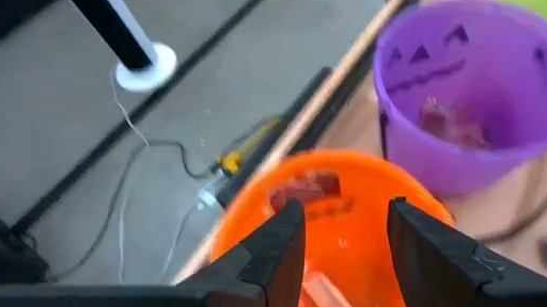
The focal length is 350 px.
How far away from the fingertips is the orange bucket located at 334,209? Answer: Approx. 8.6 inches.
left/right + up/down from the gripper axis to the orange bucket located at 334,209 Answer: Right 0.3 inches, down 4.1 inches.
